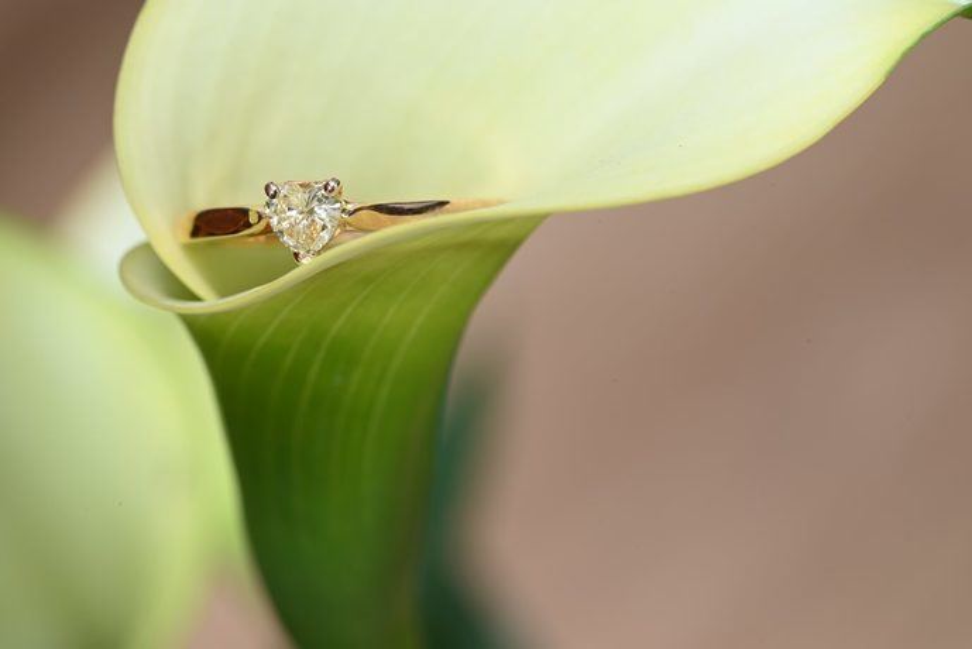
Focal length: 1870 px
The actual length of the engagement ring is close to 2 cm.
Relative to the camera, the engagement ring sits at a depth of 13 cm.
